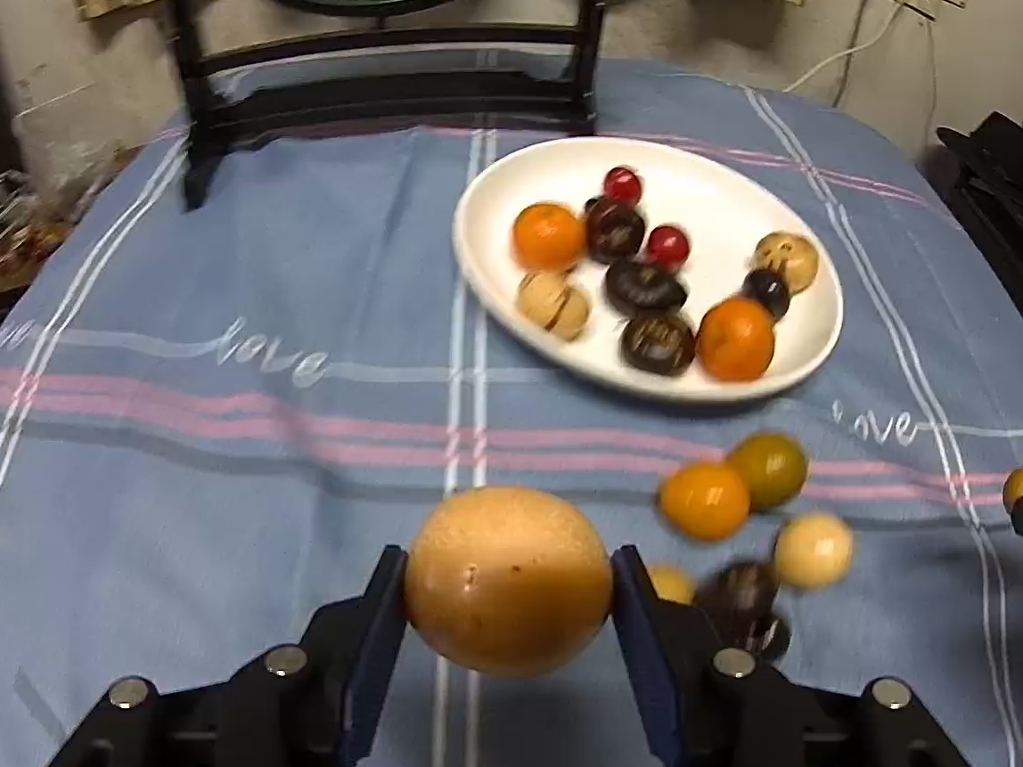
Of the cream ball and the table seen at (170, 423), the lower depth value goes to the cream ball.
The tan oval fruit is roughly 0.04m across.
